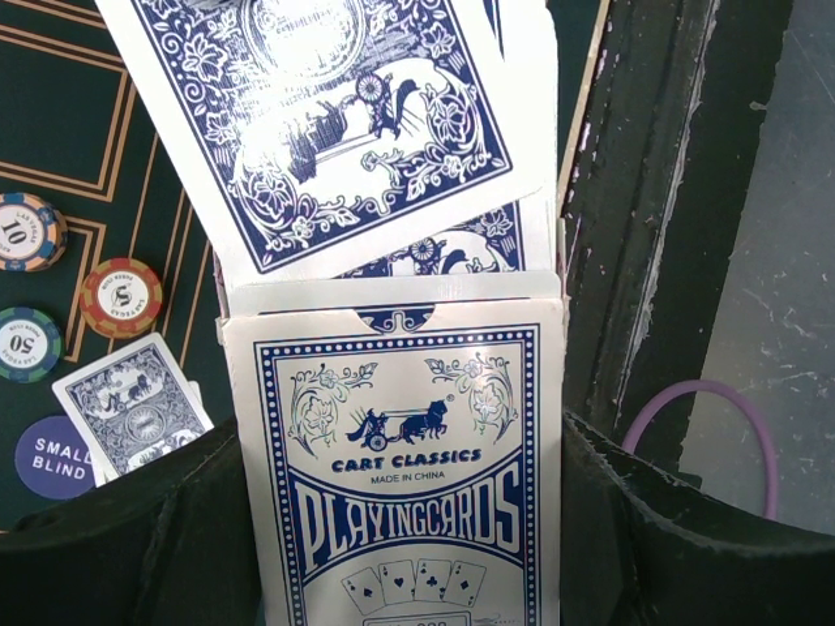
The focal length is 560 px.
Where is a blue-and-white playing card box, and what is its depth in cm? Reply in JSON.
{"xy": [398, 397], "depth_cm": 10.8}
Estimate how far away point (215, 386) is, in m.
0.32
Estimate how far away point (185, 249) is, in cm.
31.5
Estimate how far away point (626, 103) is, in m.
0.34
